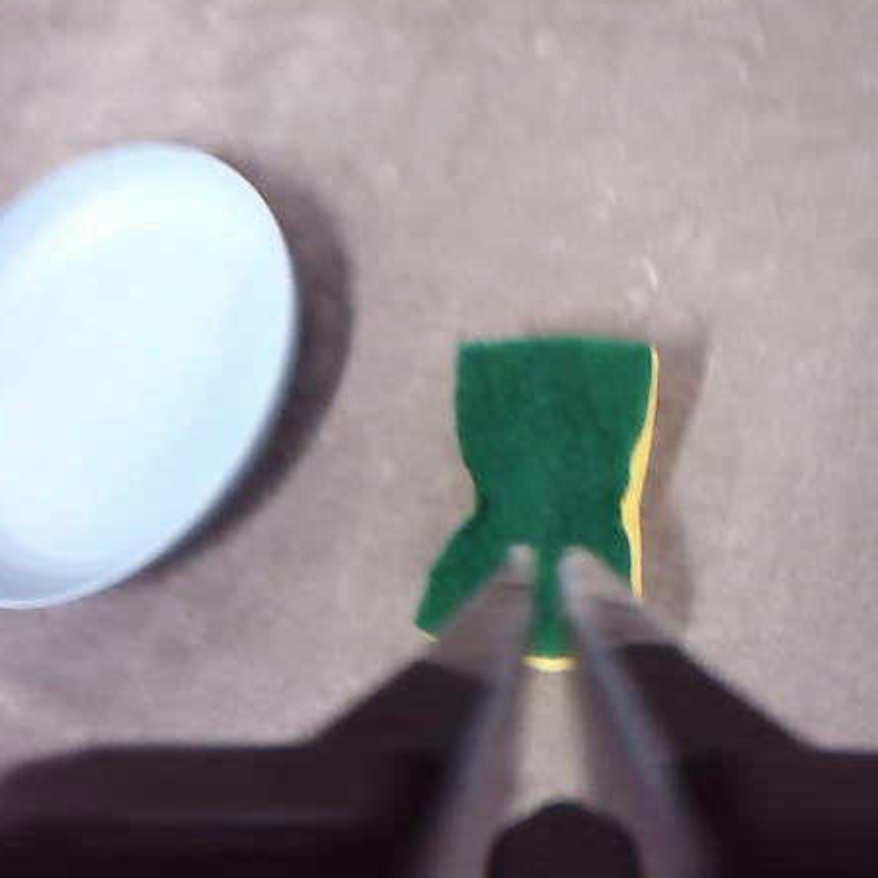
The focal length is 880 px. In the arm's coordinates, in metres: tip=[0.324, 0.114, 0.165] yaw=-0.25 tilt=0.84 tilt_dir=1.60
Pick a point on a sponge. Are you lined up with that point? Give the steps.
Sponge: pixel (545, 471)
Going straight down, the gripper lands at: (692, 695)
Error right in the picture ≈ -0.037 m
Error up in the picture ≈ 0.064 m
Picture right, in the arm's axes = (cos(yaw), sin(yaw)) = (cos(-0.25), sin(-0.25)) = (0.969, -0.247)
Picture up, in the arm's axes = (-sin(yaw), cos(yaw)) = (0.247, 0.969)
Move = error right * picture right + error up * picture up = -0.037 * (0.969, -0.247) + 0.064 * (0.247, 0.969) = (-0.020, 0.071) m
Target = tip + move = (0.324, 0.114) + (-0.020, 0.071) = (0.304, 0.185) m
Distance to move = sqrt((-0.020)^2 + 0.071^2) = 0.074 m
Lined up (within 0.02 m)? 0.074 >= 0.02, so no
